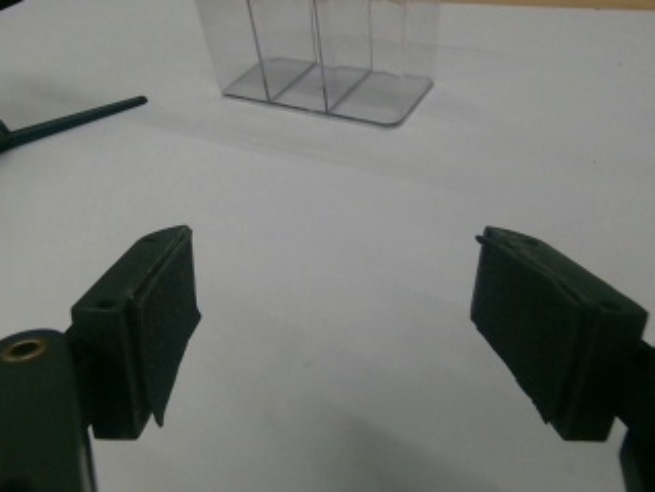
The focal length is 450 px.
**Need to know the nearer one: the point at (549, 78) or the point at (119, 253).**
The point at (119, 253)

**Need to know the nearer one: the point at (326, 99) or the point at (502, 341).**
The point at (502, 341)

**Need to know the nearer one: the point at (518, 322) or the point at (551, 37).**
The point at (518, 322)

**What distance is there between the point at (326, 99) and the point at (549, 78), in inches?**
5.1 inches

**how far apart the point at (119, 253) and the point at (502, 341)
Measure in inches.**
6.6 inches

